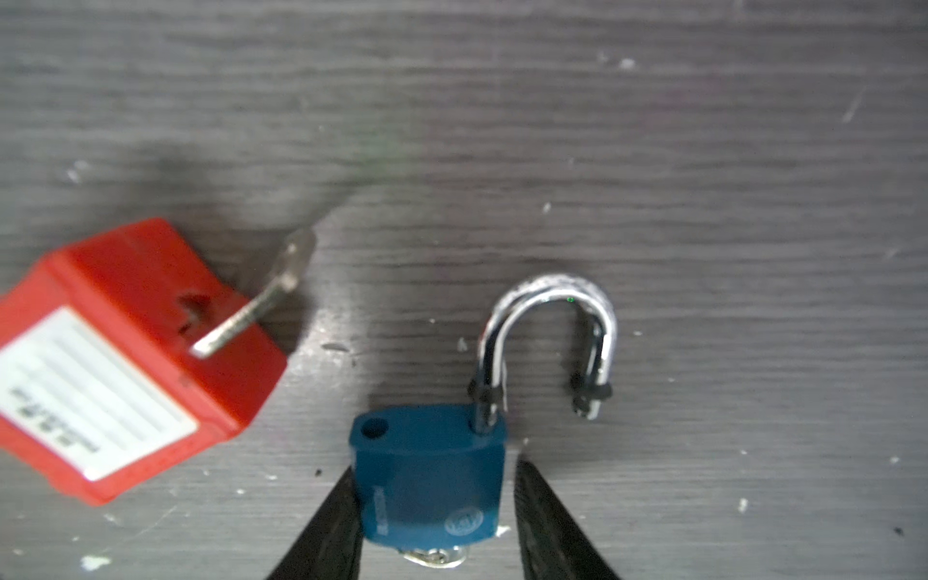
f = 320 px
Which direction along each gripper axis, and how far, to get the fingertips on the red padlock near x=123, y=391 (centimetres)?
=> left: 5.5 centimeters / up: 4.8 centimeters / back: 1.8 centimeters
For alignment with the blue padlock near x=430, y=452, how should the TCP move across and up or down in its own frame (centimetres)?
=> left: 0.2 centimeters / up: 2.4 centimeters
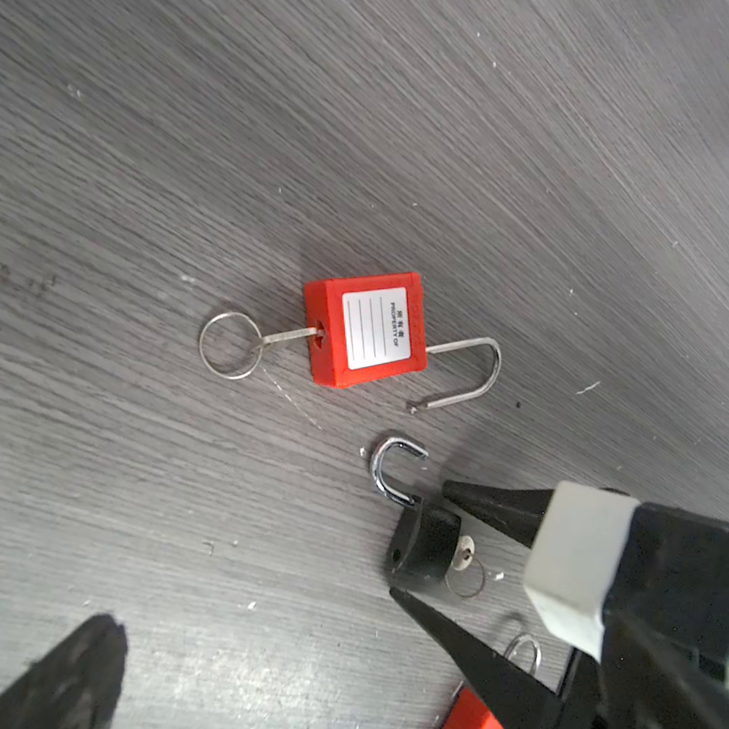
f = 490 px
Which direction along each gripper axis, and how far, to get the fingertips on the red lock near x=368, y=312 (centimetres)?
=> right: 0.8 centimeters / up: 1.8 centimeters / forward: 12.0 centimeters
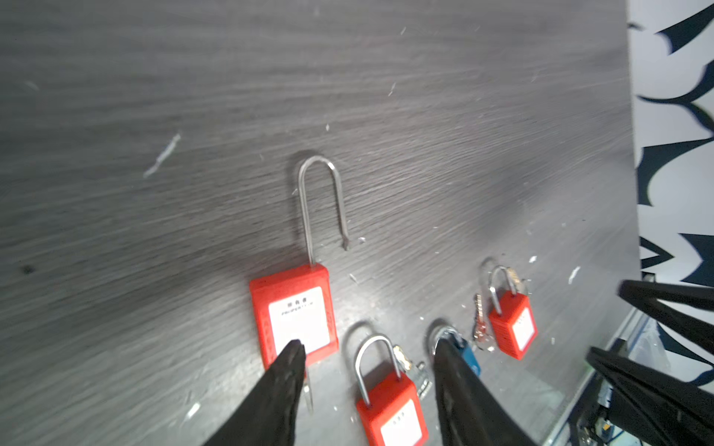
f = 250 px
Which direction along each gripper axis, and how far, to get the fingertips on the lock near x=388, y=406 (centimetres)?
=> right: 1.5 centimeters / down: 9.1 centimeters / forward: 3.1 centimeters
